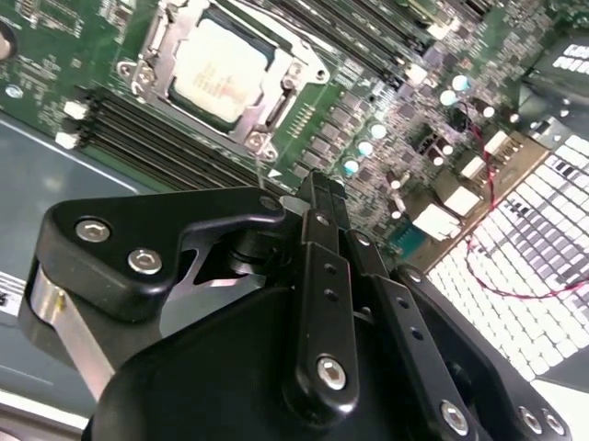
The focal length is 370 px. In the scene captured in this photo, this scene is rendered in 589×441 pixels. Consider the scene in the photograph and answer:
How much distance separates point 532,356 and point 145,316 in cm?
14.7

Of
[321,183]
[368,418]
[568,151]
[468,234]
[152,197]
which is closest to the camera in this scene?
[368,418]

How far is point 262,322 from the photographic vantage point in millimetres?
76

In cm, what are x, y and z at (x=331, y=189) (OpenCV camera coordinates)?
(1.6, -1.2, 15.2)

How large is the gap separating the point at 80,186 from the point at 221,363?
208 mm

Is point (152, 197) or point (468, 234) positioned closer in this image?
point (152, 197)

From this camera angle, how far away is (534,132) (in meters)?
0.190

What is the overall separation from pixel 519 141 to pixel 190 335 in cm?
21.1

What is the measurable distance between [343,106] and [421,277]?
123 millimetres

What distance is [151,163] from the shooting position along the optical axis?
232mm

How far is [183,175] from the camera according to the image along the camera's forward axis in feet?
0.765

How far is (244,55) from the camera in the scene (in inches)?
7.52

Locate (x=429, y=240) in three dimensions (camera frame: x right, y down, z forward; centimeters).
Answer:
(8.8, 1.4, 23.6)

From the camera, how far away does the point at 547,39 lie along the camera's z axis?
189mm

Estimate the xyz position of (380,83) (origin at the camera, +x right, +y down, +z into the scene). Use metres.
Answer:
(0.049, -0.076, 0.203)

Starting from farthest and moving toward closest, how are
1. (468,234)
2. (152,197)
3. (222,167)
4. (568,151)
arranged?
1. (222,167)
2. (468,234)
3. (568,151)
4. (152,197)

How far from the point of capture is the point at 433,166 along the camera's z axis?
0.227 metres

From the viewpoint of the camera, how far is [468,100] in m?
0.206

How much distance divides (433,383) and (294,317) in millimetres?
30

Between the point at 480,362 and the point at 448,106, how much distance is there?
0.161 metres

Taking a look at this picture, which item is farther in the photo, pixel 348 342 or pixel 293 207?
pixel 293 207

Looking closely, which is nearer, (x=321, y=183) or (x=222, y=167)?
(x=321, y=183)

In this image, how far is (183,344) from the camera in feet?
0.208
